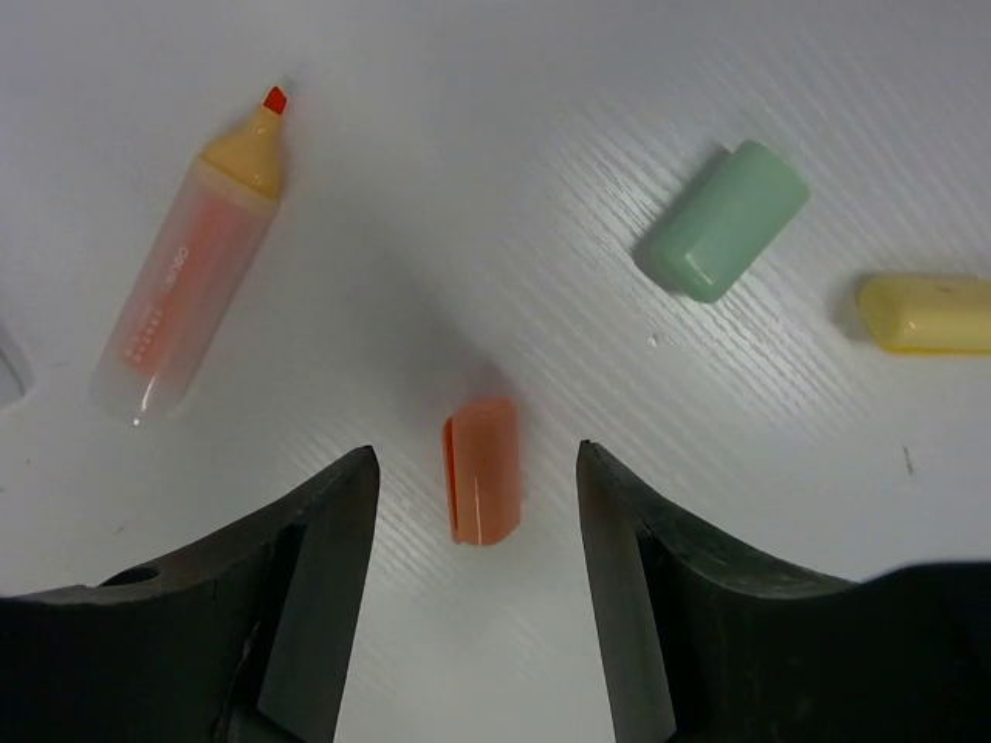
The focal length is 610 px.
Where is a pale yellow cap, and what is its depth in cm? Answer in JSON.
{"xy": [925, 310], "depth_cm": 16.5}
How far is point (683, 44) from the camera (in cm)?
16.2
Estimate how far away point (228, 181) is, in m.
0.159
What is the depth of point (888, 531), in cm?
19.6
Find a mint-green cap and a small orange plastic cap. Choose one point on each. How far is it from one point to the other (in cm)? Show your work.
Mint-green cap: at (725, 220), depth ≈ 15.8 cm
Small orange plastic cap: at (479, 468), depth ≈ 17.2 cm
Difference in the image plane ≈ 9.2 cm
Depth difference = 17.2 − 15.8 = 1.4 cm
Straight-line distance = √(difference in the image plane² + depth difference²) = √(9.2² + 1.4²) = 9.3 cm
